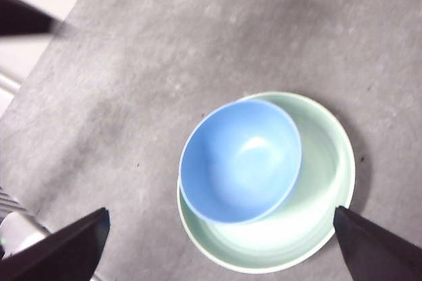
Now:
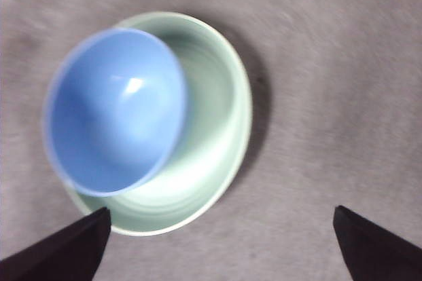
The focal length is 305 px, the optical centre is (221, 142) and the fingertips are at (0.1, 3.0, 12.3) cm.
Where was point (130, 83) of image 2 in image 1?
[250, 142]
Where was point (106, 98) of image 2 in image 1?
[226, 150]
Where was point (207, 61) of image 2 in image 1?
[315, 135]
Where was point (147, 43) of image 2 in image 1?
[271, 111]
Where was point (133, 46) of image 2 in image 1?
[260, 113]
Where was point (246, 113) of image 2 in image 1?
[350, 183]
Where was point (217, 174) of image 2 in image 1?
[314, 232]
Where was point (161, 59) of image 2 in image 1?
[282, 126]
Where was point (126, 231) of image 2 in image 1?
[218, 260]
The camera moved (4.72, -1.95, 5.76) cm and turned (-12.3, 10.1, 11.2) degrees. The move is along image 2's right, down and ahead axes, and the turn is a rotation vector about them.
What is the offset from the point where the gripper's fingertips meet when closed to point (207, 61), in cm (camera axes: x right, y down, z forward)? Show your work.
Match in image 1: (315, 135)
Lens distortion: small
With the camera's turn undone = (315, 135) rotated by (12.3, -10.1, -11.2) degrees = (251, 57)
Parallax in x = 251 − 207 = 44 px
Pixels from centre = 251 − 221 = 30 px
Depth = (focal length × move right − pixels from centre × move ahead) / parallax = (305 × 4.72 − 30 × 5.76) / 44 = (1439.6 − 172.8) / 44 = 1266.8 / 44 = 28.8 cm
Right of the camera = (x − centre x) × depth / focal length = (207 − 221) × 28.8 / 305 = -1.3 cm
Down from the camera = (y − centre y) × depth / focal length = (61 − 142) × 28.8 / 305 = -7.6 cm
Offset = (right, down, depth) − fingertips = (-1.3, -7.6, 28.8) − (0.1, 3.0, 12.3) = (-1.4, -10.6, 16.5) cm
Would closing now pinch that exact spot? no
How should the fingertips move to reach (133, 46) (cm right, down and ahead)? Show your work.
Match in image 1: (260, 113)
Lens distortion: small
With the camera's turn undone = (260, 113) rotated by (12.3, -10.1, -11.2) degrees = (193, 43)
Parallax in x = 193 − 133 = 60 px
Pixels from centre = 193 − 221 = -28 px
Depth = (focal length × move right − pixels from centre × move ahead) / parallax = (305 × 4.72 − (-28) × 5.76) / 60 = (1439.6 − (-161.28)) / 60 = 1600.88 / 60 = 26.7 cm
Right of the camera = (x − centre x) × depth / focal length = (133 − 221) × 26.7 / 305 = -7.7 cm
Down from the camera = (y − centre y) × depth / focal length = (46 − 142) × 26.7 / 305 = -8.4 cm
Offset = (right, down, depth) − fingertips = (-7.7, -8.4, 26.7) − (0.1, 3.0, 12.3) = (-7.8, -11.4, 14.4) cm
Would closing now pinch that exact spot? no
